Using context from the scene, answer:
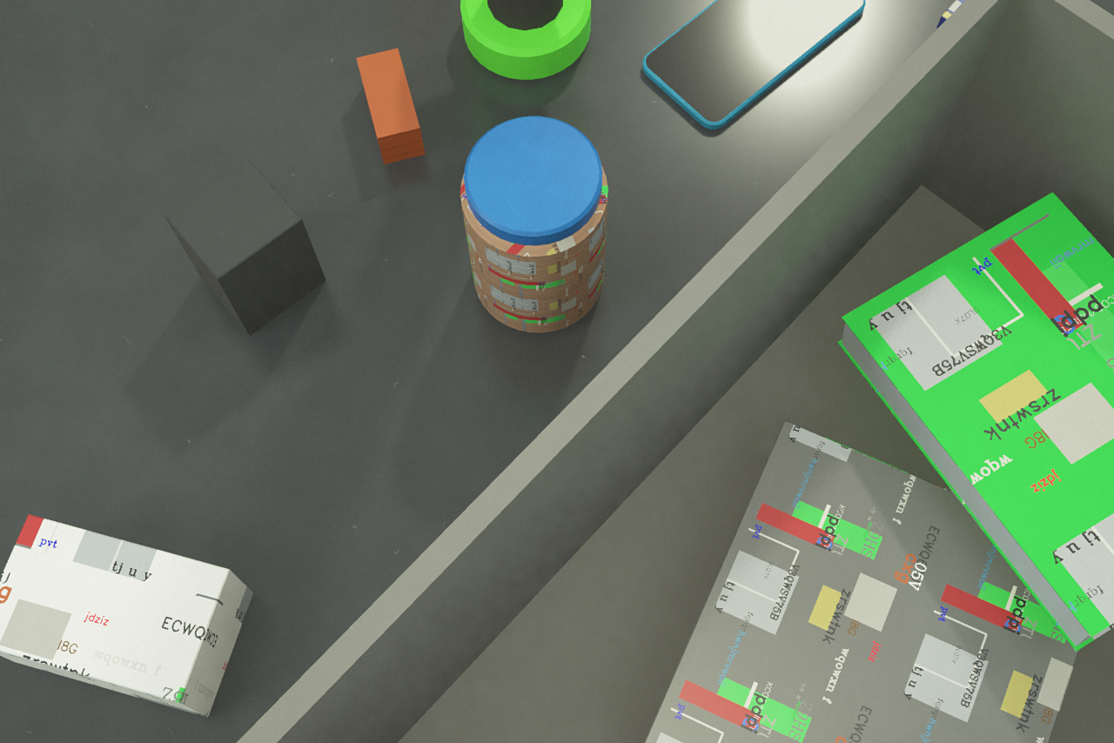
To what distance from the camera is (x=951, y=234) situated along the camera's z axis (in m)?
0.892

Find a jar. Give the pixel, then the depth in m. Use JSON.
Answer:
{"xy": [535, 223], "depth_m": 0.751}

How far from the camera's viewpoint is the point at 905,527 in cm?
76.0

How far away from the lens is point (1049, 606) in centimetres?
71.2

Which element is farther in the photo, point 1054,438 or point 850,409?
point 850,409

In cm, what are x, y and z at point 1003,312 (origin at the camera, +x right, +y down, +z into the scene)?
(25.4, -3.3, 75.4)

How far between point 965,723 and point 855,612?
8.1 centimetres

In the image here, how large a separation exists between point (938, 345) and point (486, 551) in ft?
0.971

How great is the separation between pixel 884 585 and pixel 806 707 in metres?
0.083

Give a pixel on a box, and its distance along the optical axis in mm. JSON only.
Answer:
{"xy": [119, 614], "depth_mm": 743}

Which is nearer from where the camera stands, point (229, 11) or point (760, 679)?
point (760, 679)

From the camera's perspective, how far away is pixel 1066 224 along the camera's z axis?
77.2cm

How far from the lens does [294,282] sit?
86.0 cm

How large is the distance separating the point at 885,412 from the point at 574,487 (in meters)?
0.258

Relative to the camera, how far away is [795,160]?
0.919 metres

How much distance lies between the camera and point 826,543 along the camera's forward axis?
75.7 centimetres

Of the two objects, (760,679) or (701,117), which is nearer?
(760,679)

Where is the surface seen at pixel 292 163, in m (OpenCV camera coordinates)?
(-0.184, -0.145, 0.923)

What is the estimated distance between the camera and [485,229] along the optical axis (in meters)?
0.768
